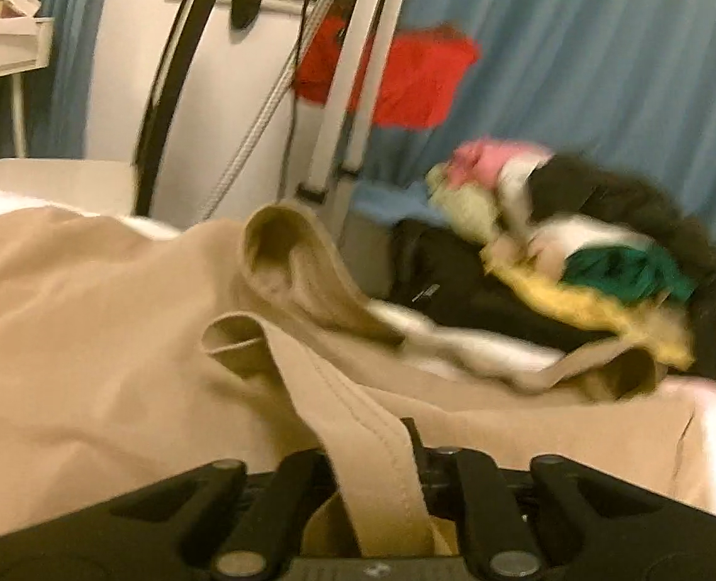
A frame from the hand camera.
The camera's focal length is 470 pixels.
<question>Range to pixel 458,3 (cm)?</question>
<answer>About 95.6 centimetres.</answer>
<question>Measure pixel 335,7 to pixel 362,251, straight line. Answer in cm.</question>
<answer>Roughly 50.6 centimetres.</answer>
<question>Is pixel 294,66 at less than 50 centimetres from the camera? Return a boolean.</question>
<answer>false</answer>
